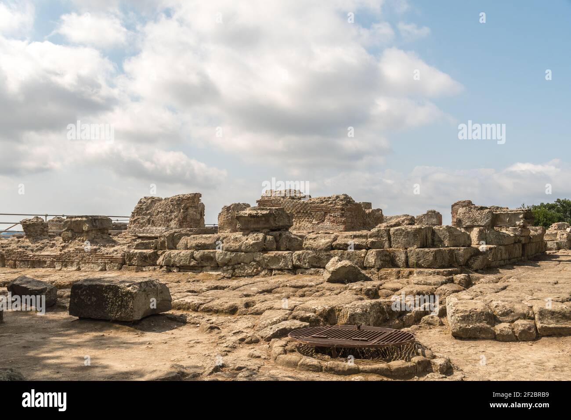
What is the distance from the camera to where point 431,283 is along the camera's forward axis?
297 inches

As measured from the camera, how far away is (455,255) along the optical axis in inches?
342

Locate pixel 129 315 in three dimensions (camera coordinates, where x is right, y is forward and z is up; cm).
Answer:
(-231, 633, -156)

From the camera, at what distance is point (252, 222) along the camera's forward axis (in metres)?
10.0

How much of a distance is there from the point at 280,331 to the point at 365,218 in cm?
1351

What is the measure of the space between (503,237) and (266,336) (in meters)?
7.99

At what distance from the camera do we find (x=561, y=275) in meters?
8.97

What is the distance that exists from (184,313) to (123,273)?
4.25 m

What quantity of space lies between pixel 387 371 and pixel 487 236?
763 centimetres

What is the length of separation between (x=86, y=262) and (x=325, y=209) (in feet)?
30.3

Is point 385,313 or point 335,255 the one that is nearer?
point 385,313

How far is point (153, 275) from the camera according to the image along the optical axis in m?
10.4

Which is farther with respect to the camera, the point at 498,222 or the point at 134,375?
the point at 498,222

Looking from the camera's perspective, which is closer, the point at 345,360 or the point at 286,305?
the point at 345,360

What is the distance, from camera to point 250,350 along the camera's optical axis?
17.1 feet

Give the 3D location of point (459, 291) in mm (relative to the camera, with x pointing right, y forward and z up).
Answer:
(2971, 7309, -1383)

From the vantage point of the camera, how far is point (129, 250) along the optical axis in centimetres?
1148

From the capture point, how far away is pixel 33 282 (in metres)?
8.07

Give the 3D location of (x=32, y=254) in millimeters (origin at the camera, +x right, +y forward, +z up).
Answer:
(-7693, 13016, -1341)

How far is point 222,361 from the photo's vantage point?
4.56 meters

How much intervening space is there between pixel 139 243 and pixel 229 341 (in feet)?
22.4
